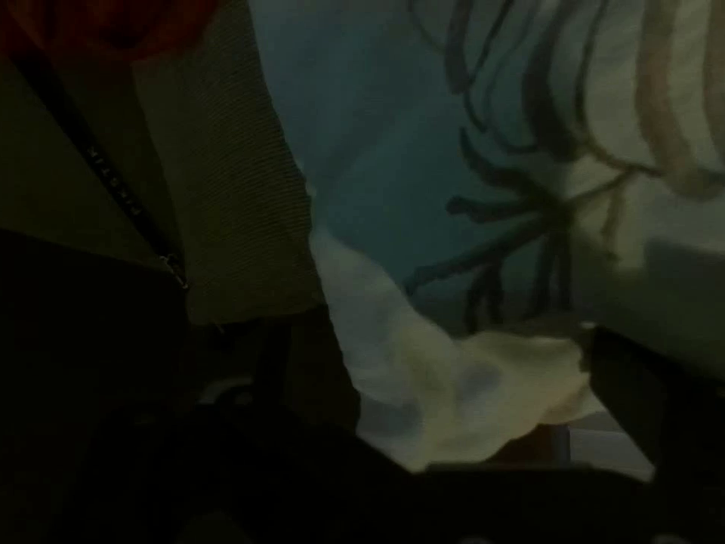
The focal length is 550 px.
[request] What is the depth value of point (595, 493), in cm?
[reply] Around 9.1 cm.
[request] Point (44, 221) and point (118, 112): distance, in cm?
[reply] 25.3 cm or so.
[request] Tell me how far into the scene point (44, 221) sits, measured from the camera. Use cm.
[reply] Its depth is about 100.1 cm.
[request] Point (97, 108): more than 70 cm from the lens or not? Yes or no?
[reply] Yes
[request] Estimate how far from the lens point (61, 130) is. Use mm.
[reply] Somewhere near 890 mm.
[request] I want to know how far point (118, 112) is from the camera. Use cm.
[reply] Maybe 93.9 cm.
